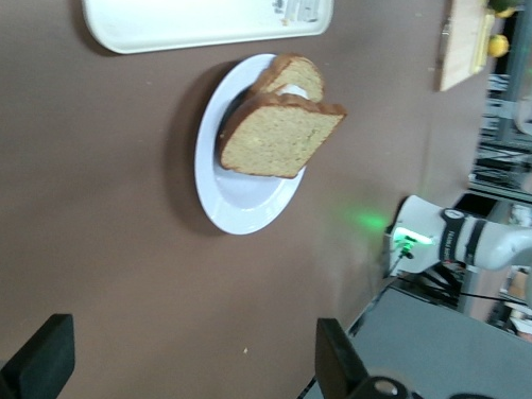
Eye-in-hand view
Which lateral side of the fingertips, as seen in the photo, is the slice located at (274, 133) on?
Right
On which side of the plate located at (241, 202) do the gripper's jaws appear in the photo, left or right?
Left
Considering only down and up in the image, which one backs the gripper off from the slice located at (274, 133)?
Down
To reach the slice located at (274, 133) in this image, which way should the plate located at (241, 202) go vertically?
Up
fingertips past the slice located at (274, 133) after moving the gripper 73cm forward? (Y/N)
Y
